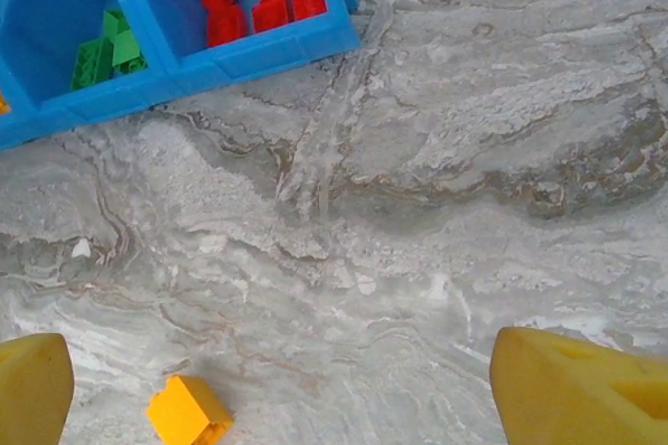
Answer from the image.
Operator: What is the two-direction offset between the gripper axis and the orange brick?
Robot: 0.056 meters to the left, then 0.202 meters down.
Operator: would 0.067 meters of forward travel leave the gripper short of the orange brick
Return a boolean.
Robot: True
